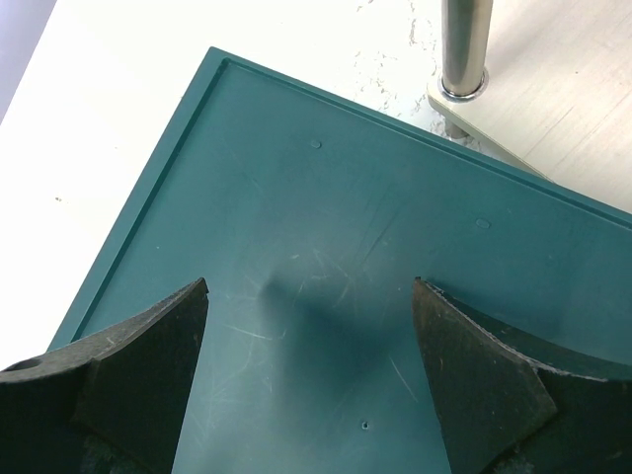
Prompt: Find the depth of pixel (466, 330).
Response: 10cm

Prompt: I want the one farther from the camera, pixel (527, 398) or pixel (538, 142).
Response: pixel (538, 142)

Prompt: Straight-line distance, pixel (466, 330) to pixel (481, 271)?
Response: 5cm

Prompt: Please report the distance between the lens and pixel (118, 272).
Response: 21cm

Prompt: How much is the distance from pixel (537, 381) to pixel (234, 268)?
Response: 14cm

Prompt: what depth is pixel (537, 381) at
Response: 7cm

